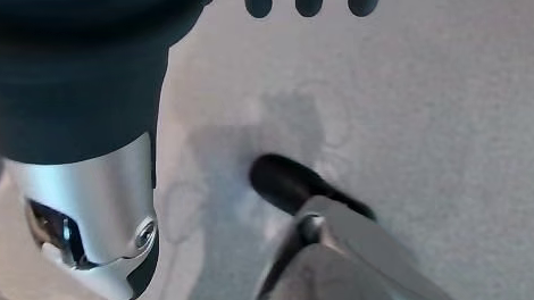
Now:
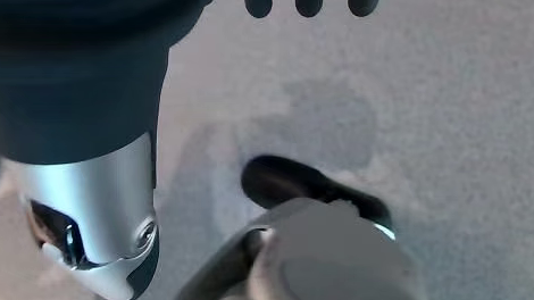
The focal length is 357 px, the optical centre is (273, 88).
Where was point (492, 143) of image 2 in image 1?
[470, 172]
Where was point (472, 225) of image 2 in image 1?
[444, 239]
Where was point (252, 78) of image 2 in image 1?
[270, 85]
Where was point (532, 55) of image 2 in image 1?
[513, 101]
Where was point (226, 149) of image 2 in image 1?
[238, 144]
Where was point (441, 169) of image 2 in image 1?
[424, 188]
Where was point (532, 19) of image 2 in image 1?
[517, 71]
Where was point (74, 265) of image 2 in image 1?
on the gripper
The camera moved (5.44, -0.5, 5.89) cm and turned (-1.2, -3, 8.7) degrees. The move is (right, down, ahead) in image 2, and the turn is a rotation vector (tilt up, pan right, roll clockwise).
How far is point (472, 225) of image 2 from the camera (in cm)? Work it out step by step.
Match in image 1: (444, 239)
Lens distortion: small
Corrected for the turn = (444, 239) rotated by (1.2, 3, -8.7) degrees = (487, 205)
Shift in y = 205 - 225 = -20 px
Pixels from centre = 205 - 88 = 117 px
Depth = (focal length * move down - pixels from centre * move ahead) / shift = (357 * (-0.5) - 117 * 5.89) / (-20) = (-178.5 - 689.13) / (-20) = -867.63 / (-20) = 43.4 cm
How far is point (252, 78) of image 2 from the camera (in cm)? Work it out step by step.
Match in image 1: (270, 85)
Lens distortion: small
Corrected for the turn = (270, 85) rotated by (1.2, 3, -8.7) degrees = (288, 77)
Shift in x = 288 - 252 = 36 px
Pixels from centre = 288 - 273 = 15 px
Depth = (focal length * move right - pixels from centre * move ahead) / shift = (357 * 5.44 - 15 * 5.89) / 36 = (1942.08 - 88.35) / 36 = 1853.73 / 36 = 51.5 cm
